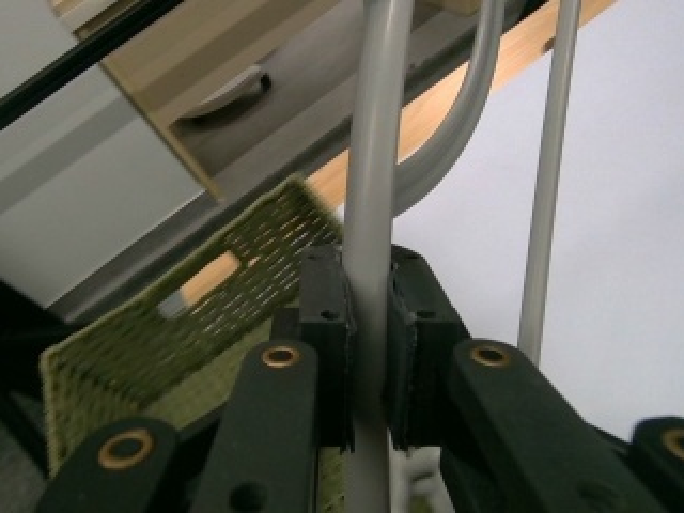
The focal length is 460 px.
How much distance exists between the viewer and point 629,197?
15.64 inches

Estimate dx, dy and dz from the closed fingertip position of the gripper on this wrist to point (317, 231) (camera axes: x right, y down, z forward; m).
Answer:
(-0.026, -0.029, 0.307)

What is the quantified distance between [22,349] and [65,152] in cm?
53.8

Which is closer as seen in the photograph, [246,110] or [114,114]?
[114,114]

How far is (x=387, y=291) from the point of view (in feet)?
0.304

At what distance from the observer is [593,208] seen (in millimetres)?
402

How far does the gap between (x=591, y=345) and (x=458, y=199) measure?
17.8cm

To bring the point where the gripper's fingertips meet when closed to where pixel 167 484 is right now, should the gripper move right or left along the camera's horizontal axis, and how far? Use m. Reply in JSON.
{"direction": "left", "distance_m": 0.024}

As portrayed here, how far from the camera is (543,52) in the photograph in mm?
556

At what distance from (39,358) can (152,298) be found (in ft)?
3.570

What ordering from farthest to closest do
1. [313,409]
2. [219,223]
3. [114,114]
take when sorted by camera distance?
[219,223] → [114,114] → [313,409]

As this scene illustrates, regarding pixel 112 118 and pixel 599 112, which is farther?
pixel 112 118

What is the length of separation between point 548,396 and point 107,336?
37.9 centimetres

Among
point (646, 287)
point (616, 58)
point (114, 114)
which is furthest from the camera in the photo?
point (114, 114)

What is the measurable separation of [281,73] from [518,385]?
2059 millimetres

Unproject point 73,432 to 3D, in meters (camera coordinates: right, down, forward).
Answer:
(-0.194, 0.128, 0.321)

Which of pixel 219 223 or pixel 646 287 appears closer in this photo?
pixel 646 287

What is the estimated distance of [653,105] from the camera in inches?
17.51

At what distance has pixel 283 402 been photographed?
0.063 meters

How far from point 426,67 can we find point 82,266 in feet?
4.381

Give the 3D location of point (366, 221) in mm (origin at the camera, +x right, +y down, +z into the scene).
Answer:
(5, -7, 90)

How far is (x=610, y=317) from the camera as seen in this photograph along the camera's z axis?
0.347 meters

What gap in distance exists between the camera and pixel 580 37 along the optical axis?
0.534m

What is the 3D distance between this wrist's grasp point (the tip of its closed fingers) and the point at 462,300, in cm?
29.8

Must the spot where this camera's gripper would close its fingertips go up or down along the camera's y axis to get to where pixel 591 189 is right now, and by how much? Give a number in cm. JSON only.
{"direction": "up", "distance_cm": 6.5}

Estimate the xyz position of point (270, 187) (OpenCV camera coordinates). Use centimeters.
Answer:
(-24.0, -23.1, 152.9)

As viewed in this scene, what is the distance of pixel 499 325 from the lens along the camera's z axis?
37.0cm
